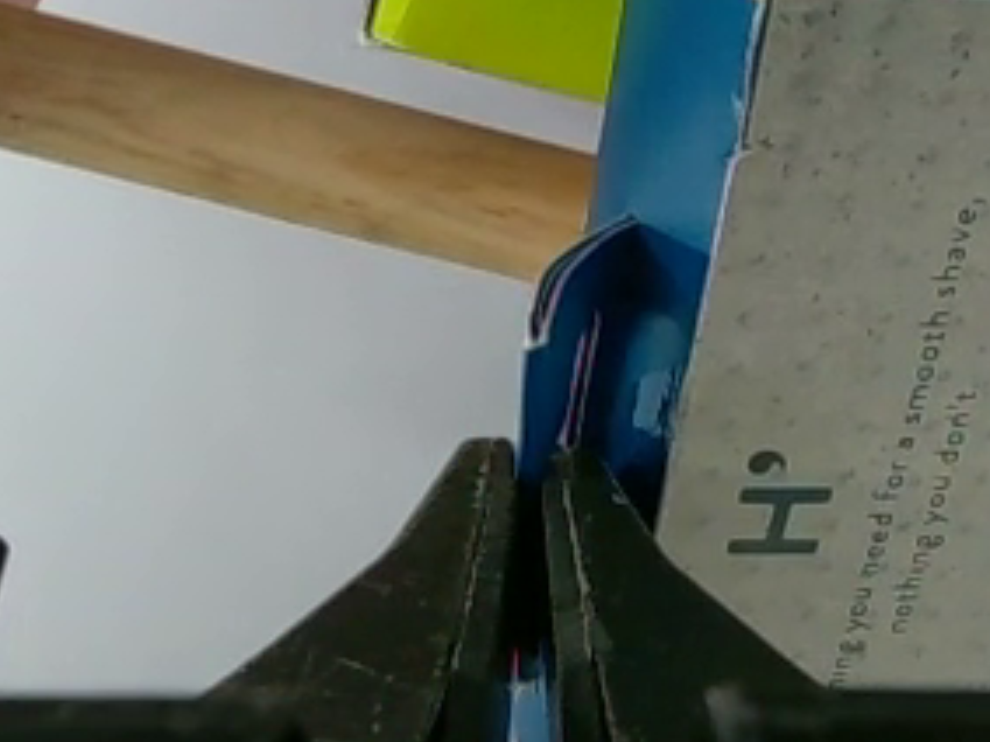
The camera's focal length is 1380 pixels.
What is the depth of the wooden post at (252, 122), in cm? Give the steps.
Actual size ≈ 2.8 cm
Endpoints: (232, 203), (265, 71)
Size in the image = √((265 - 232)² + (203 - 71)²) = 136 px
Distance from the camera = focal length × actual size / size in the image = 1380 × 2.8 / 136 = 28.4 cm
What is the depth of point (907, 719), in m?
0.033
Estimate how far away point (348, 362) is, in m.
0.561
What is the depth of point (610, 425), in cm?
14.0
